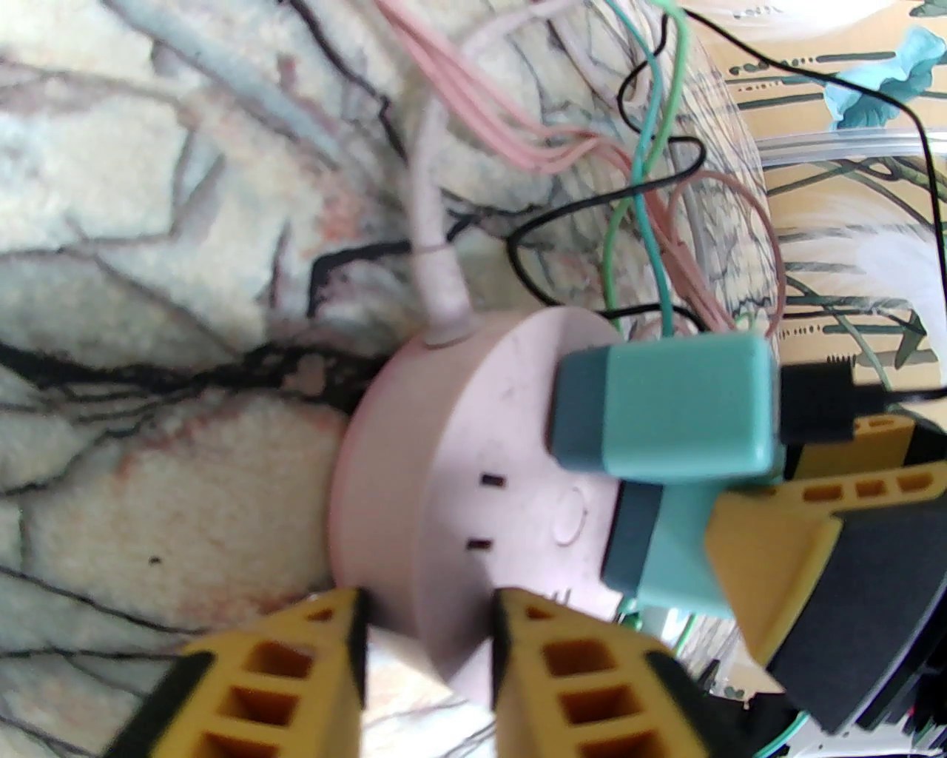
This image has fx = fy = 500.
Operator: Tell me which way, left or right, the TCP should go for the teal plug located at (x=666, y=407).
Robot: That's right.
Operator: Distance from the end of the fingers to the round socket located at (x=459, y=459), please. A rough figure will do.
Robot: About 3 cm straight-line.
